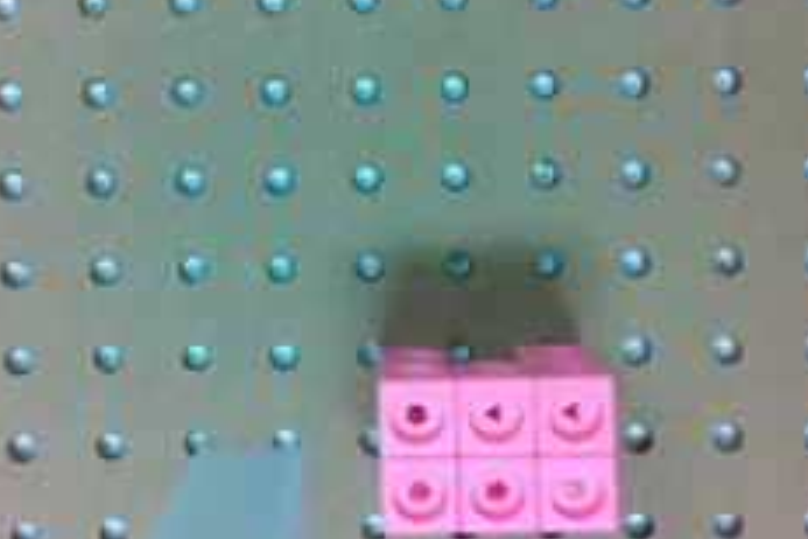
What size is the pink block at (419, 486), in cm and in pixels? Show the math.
Real span ≈ 1.8 cm
Opposite edges: (419, 460), (419, 533)
Span in the image = 533 - 460 = 73 px
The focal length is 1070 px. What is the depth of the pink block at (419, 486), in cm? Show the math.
Distance from the camera = focal length · real span / span in the image = 1070 · 1.8 / 73 = 26.4 cm
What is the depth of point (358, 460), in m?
0.308
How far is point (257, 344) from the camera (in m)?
0.306
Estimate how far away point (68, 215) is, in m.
0.305
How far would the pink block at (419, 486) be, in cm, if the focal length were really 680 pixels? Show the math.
Distance from the camera = focal length · real span / span in the image = 680 · 1.8 / 73 = 16.8 cm
